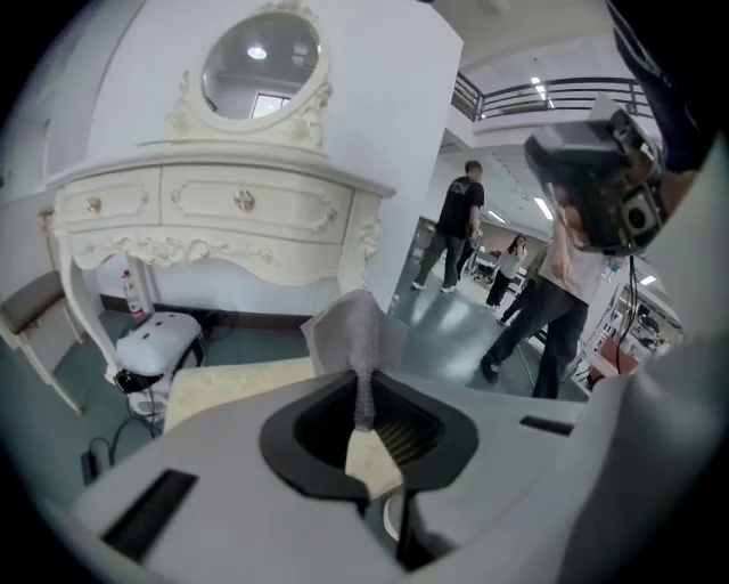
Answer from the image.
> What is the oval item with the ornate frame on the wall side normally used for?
Looking at your reflection
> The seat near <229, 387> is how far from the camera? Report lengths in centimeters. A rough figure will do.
Around 20 centimeters.
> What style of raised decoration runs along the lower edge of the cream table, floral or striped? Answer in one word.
Floral
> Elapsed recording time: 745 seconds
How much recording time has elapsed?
The elapsed recording time is 745 seconds.
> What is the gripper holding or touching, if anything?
The gripper doesn't appear to be holding any object.
